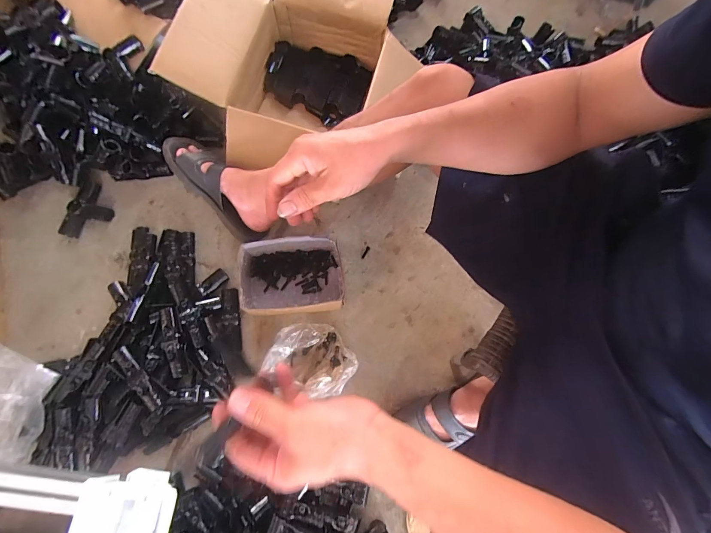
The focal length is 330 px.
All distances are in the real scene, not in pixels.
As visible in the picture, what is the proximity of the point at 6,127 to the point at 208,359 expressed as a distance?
0.794m

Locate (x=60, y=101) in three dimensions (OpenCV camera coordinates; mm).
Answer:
(-669, -373, 747)

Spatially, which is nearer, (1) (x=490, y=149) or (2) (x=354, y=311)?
(1) (x=490, y=149)

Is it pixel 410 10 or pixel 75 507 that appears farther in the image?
pixel 410 10

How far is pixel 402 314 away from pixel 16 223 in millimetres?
927

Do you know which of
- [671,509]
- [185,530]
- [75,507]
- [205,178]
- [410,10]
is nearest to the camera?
[671,509]

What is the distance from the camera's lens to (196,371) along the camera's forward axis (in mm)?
639

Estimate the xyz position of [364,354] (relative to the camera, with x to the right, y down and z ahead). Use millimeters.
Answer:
(19, 186, 696)

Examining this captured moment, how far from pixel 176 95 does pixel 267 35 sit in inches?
10.47

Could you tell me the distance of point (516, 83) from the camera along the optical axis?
367 millimetres

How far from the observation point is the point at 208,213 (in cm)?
76.9

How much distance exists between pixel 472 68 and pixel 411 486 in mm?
811

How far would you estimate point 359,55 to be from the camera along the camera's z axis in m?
0.820

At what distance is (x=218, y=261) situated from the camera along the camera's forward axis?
2.427 feet

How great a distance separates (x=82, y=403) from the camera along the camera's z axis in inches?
25.03

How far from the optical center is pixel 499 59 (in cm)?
74.0

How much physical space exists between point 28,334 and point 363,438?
0.817m

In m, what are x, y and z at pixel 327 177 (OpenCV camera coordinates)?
(-0.028, -0.091, 0.333)

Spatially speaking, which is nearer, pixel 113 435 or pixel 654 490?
pixel 654 490

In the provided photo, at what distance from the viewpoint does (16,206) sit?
31.05 inches

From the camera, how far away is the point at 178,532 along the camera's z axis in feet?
1.864

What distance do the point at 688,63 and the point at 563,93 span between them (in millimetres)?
100

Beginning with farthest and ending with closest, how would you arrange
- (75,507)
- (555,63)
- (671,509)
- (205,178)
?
(555,63) → (205,178) → (75,507) → (671,509)
